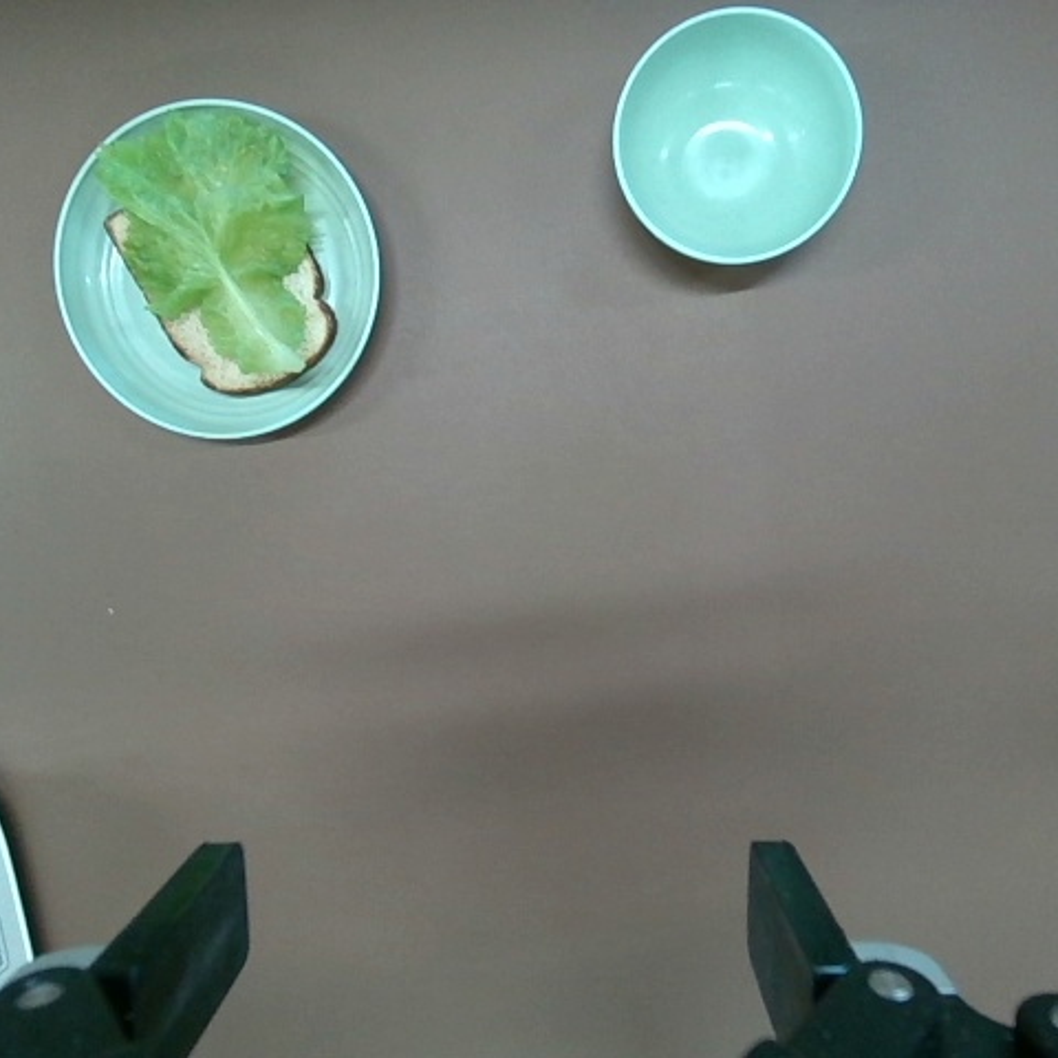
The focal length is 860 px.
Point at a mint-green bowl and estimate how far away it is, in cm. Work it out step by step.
Position in the image: (739, 122)
Endpoints: (613, 135), (860, 135)
Size in pixels = 860 - 613 = 247 px
Real size ~ 13.4 cm
Depth = focal length * real size / size in pixels = 860 * 13.4 / 247 = 46.7 cm
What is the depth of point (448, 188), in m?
0.52
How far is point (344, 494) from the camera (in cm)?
55.0
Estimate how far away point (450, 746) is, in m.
0.57
